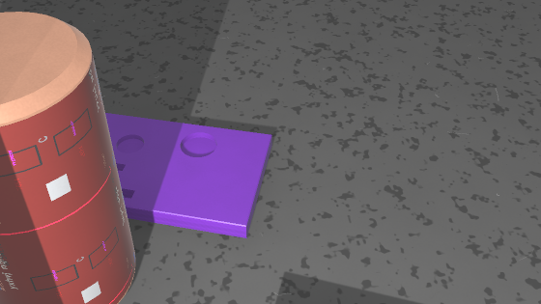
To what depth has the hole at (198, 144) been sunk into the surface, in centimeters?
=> 0.4
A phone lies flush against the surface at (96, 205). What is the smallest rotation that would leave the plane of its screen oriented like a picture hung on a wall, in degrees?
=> 0
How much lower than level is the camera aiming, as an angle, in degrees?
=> 43
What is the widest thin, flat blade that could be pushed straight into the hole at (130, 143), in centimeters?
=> 1.6
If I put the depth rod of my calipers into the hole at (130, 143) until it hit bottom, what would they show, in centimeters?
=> 0.3
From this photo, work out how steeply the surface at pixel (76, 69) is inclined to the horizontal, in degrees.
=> 45
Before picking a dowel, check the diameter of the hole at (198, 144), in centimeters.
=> 2.0
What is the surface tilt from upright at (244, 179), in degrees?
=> 90
